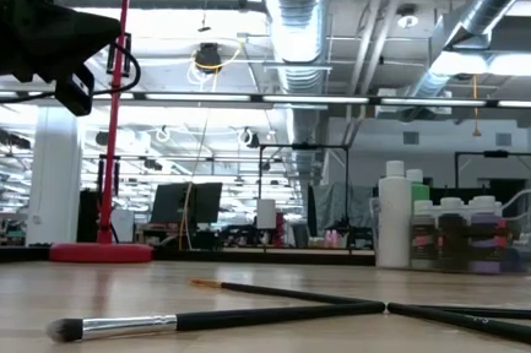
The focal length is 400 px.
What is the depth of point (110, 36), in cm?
36.2
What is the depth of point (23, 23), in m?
0.330
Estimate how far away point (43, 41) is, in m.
0.338
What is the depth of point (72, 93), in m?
0.437
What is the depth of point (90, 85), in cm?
45.0
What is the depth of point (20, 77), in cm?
37.2
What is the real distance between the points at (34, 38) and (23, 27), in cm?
1.1
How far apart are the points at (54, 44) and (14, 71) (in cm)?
5.4
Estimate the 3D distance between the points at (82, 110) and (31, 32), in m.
0.100
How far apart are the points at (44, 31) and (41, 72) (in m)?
0.053
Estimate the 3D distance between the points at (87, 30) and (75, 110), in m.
0.106
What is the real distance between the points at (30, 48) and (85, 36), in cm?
4.4
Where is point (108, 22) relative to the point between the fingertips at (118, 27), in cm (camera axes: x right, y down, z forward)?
-0.6, -0.2, -0.5
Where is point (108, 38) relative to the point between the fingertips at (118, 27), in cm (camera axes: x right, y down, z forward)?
-0.9, 1.0, 0.0
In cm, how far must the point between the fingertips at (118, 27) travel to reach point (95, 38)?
2.3
